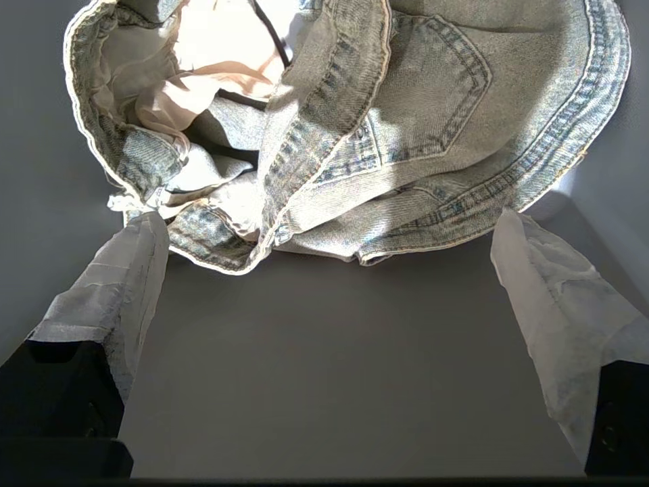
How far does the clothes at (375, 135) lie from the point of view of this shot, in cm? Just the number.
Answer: 29.1
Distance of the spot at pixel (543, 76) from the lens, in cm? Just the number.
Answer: 26.3
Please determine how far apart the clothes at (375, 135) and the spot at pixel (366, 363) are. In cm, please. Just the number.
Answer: 14.8
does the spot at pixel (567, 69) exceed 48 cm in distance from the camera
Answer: no
